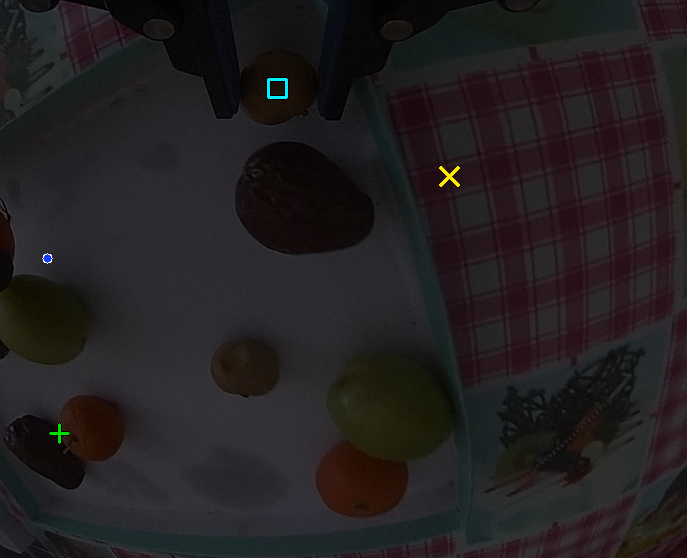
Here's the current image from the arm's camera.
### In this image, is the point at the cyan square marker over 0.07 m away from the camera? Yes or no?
yes

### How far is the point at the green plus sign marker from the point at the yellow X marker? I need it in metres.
0.248 m

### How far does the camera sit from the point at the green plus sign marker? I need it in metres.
0.191 m

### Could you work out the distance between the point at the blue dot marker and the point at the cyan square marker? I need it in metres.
0.140 m

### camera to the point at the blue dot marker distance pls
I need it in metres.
0.159 m

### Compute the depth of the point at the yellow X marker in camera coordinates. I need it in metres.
0.140 m

